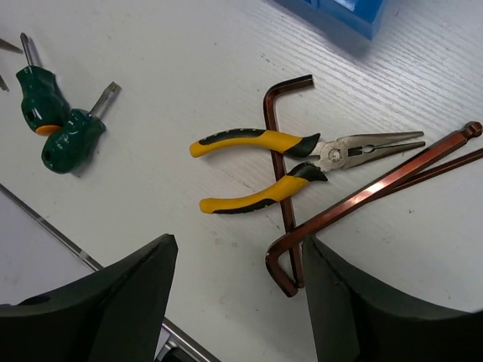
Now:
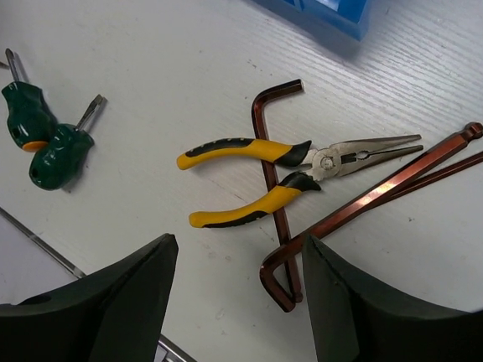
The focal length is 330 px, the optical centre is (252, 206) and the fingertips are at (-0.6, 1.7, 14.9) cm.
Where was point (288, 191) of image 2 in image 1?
[296, 181]
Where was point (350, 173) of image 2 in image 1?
[356, 165]
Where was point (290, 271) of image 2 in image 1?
[294, 257]
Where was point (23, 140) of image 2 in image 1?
[36, 123]
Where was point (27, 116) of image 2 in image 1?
[41, 100]
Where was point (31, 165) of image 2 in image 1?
[44, 148]
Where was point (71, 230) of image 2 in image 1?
[79, 214]
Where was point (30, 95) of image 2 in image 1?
[44, 80]
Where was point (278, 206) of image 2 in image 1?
[286, 195]
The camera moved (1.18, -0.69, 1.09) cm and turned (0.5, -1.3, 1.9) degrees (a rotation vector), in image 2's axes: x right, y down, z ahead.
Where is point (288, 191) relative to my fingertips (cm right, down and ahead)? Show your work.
Match in image 1: (296, 181)
Lens distortion: small
Corrected for the turn = (296, 181) rotated by (-0.5, 1.3, -1.9) degrees = (303, 182)
Shift in x = 303 − 288 = 15 px
Pixels from centre = 303 − 252 = 51 px
Depth = (focal length × move right − pixels from centre × move ahead) ÷ shift = (330 × 1.18 − 51 × 1.09) ÷ 15 = (389.4 − 55.59) ÷ 15 = 333.81 ÷ 15 = 22.3 cm
Right of the camera = (x − centre x) × depth ÷ focal length = (288 − 252) × 22.3 ÷ 330 = 2.4 cm
Down from the camera = (y − centre y) × depth ÷ focal length = (191 − 206) × 22.3 ÷ 330 = -1.0 cm
Offset = (right, down, depth) − fingertips = (2.4, -1.0, 22.3) − (-0.6, 1.7, 14.9) = (3.0, -2.7, 7.4) cm
Is that point where the fingertips would close? no
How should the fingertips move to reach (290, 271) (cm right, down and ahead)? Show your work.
Match in image 1: (294, 257)
Lens distortion: small
Corrected for the turn = (294, 257) rotated by (-0.5, 1.3, -1.9) degrees = (303, 259)
Shift in x = 303 − 290 = 13 px
Pixels from centre = 303 − 252 = 51 px
Depth = (focal length × move right − pixels from centre × move ahead) ÷ shift = (330 × 1.18 − 51 × 1.09) ÷ 13 = (389.4 − 55.59) ÷ 13 = 333.81 ÷ 13 = 25.7 cm
Right of the camera = (x − centre x) × depth ÷ focal length = (290 − 252) × 25.7 ÷ 330 = 3.0 cm
Down from the camera = (y − centre y) × depth ÷ focal length = (271 − 206) × 25.7 ÷ 330 = 5.1 cm
Offset = (right, down, depth) − fingertips = (3.0, 5.1, 25.7) − (-0.6, 1.7, 14.9) = (3.6, 3.4, 10.8) cm
Is that point where the fingertips would close? no
